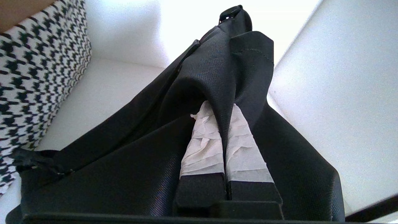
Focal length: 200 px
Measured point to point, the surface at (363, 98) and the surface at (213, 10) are 0.429 m apart.
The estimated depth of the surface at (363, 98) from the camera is 0.480 m.
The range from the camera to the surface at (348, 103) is 0.509 m.
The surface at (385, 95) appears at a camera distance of 0.445 m.
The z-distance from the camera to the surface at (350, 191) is 0.511 m.
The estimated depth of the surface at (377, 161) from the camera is 0.463 m.
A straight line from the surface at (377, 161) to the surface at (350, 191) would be 0.103 m long.
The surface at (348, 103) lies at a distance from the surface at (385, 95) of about 0.074 m.
